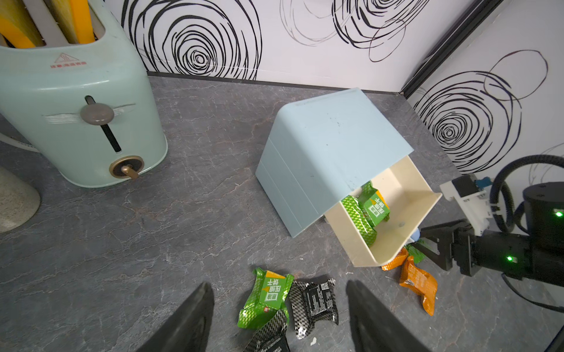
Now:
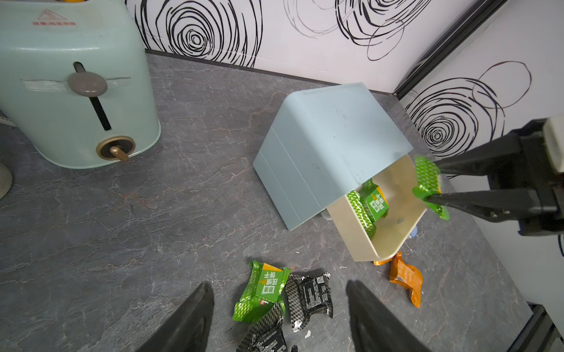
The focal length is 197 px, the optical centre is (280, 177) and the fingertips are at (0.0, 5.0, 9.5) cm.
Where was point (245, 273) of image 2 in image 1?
[250, 280]
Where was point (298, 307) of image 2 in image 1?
[302, 314]
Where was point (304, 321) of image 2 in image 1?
[309, 328]
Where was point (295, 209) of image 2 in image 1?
[296, 216]
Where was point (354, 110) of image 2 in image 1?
[349, 116]
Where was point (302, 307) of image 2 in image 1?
[307, 314]
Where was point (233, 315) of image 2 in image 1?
[238, 322]
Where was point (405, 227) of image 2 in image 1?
[407, 231]
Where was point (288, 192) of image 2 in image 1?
[288, 200]
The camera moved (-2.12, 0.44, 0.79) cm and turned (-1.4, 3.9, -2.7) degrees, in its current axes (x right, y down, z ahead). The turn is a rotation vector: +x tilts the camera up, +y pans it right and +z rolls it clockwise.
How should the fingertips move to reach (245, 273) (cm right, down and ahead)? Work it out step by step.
Same point in image 1: (250, 280)
Lens distortion: small
With the camera's turn undone = (250, 280) rotated by (1.4, -3.9, 2.7) degrees = (232, 273)
Disparity in x = 232 − 245 = -13 px
Pixels from centre = 232 − 280 = -48 px
Depth = (focal length × move right − pixels from centre × move ahead) / disparity = (197 × (-2.12) − (-48) × 0.79) / (-13) = (-417.64 − (-37.92)) / (-13) = -379.72 / (-13) = 29.2 cm
Right of the camera ≈ -5.1 cm
Down from the camera ≈ 13.3 cm
Offset = (right, down, depth) − fingertips = (-5.1, 13.3, 29.2) − (0.0, 5.0, 9.5) = (-5.1, 8.3, 19.7) cm
Between the fingers? no
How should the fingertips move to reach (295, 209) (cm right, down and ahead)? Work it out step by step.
Same point in image 1: (296, 216)
Lens distortion: small
With the camera's turn undone = (296, 216) rotated by (1.4, -3.9, 2.7) degrees = (281, 211)
Disparity in x = 281 − 295 = -14 px
Pixels from centre = 281 − 280 = 1 px
Depth = (focal length × move right − pixels from centre × move ahead) / disparity = (197 × (-2.12) − 1 × 0.79) / (-14) = (-417.64 − 0.79) / (-14) = -418.43 / (-14) = 29.9 cm
Right of the camera ≈ 2.4 cm
Down from the camera ≈ 4.5 cm
Offset = (right, down, depth) − fingertips = (2.4, 4.5, 29.9) − (0.0, 5.0, 9.5) = (2.4, -0.5, 20.4) cm
Between the fingers? no
